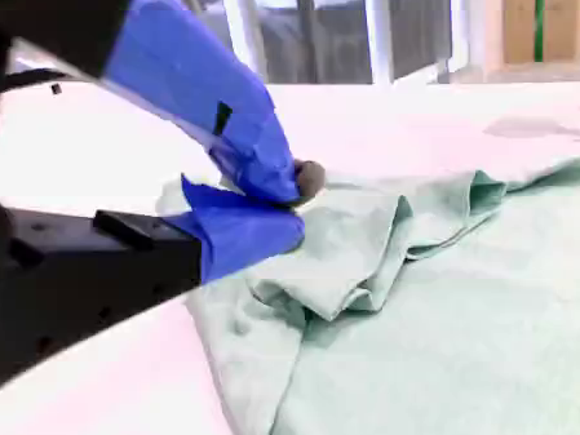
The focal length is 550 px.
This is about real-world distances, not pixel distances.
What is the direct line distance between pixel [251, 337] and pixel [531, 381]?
That's roughly 121 millimetres.
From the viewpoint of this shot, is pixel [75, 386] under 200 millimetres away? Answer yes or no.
no
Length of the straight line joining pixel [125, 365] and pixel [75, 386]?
That's roughly 20 millimetres.
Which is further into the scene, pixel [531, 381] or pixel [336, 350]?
I think pixel [336, 350].
